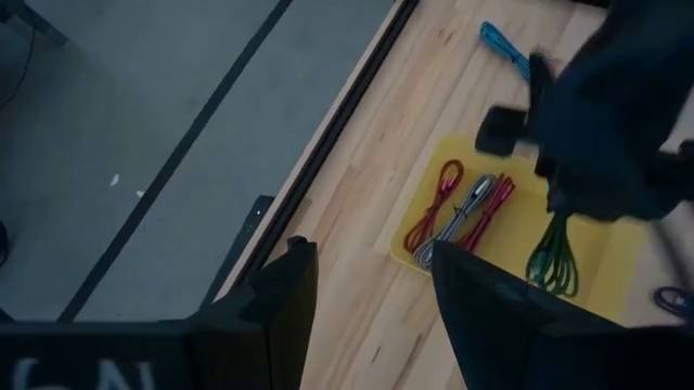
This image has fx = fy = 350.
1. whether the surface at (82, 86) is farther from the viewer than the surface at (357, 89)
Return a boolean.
true
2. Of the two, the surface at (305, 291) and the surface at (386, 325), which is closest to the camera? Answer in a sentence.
Of the surface at (305, 291) and the surface at (386, 325), nearest the camera position is the surface at (305, 291).
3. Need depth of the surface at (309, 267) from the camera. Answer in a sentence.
The surface at (309, 267) appears at a camera distance of 9 cm.
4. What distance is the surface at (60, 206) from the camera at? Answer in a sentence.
In camera coordinates, the surface at (60, 206) has a depth of 178 cm.
